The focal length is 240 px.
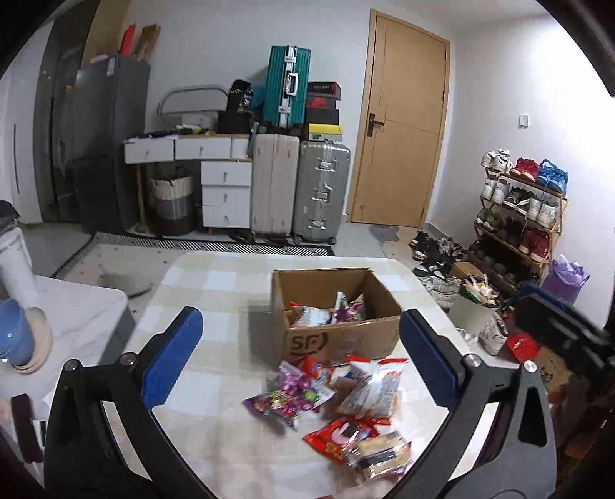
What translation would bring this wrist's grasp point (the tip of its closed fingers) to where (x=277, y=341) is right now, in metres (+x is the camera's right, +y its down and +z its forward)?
(-0.042, 0.146, 0.275)

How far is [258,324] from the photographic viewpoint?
468mm

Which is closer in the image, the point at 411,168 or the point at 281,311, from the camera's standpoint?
the point at 281,311

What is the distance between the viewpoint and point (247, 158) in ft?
5.710

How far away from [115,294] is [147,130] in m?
2.207

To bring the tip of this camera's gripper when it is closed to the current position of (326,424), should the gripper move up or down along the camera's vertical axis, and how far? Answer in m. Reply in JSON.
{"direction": "down", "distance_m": 0.240}

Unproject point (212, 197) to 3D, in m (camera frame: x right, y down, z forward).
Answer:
(-0.729, -0.385, 1.847)

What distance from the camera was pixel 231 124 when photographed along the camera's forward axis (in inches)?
64.46

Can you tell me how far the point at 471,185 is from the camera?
206.9 centimetres

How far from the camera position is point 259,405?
0.299 metres

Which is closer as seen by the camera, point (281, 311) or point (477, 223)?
point (281, 311)

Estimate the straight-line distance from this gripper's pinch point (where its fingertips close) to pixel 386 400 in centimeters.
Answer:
26.1

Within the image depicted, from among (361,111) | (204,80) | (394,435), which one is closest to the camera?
(394,435)

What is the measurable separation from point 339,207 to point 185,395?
1822 mm

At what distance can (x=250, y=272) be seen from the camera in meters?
0.643

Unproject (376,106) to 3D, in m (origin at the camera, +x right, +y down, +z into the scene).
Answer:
(0.849, -1.520, 2.196)

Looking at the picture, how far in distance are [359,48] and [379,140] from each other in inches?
44.38

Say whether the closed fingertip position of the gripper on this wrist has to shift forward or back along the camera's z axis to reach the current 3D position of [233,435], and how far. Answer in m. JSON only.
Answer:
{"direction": "forward", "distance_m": 0.114}

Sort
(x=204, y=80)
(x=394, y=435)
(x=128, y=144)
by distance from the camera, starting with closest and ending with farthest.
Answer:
1. (x=394, y=435)
2. (x=128, y=144)
3. (x=204, y=80)

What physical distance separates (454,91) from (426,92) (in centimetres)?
55.0

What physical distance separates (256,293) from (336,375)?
0.957 ft

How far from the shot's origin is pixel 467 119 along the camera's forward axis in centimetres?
201.7

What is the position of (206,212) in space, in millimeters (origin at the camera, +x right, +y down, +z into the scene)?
(-809, -265, 1908)

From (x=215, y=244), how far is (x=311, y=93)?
4.961ft

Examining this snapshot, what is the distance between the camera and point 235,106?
1.576 metres

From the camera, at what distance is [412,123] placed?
232.3 centimetres

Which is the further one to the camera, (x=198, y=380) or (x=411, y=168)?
(x=411, y=168)
